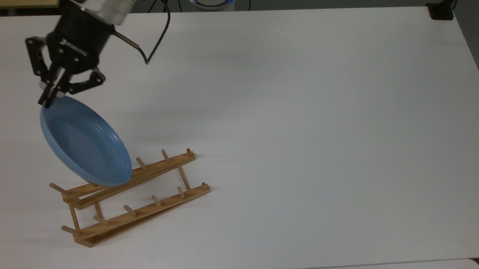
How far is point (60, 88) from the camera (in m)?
0.549
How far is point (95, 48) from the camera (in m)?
0.528
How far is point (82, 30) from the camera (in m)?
0.504
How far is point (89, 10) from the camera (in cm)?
50.2
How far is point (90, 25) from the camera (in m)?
0.505
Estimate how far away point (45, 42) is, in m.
0.528
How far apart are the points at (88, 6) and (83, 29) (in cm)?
3.5
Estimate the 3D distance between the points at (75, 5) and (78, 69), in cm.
10.0
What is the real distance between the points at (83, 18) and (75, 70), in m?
0.087
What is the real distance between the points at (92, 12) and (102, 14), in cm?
1.8
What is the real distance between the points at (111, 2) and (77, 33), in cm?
7.0
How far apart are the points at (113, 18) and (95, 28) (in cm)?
3.1
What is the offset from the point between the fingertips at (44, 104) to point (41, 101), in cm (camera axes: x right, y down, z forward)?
0.1, -0.4, -0.9
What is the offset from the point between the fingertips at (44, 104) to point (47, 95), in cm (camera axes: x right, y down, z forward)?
0.6, -1.5, -0.1
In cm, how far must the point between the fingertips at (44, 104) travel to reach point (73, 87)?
6.3
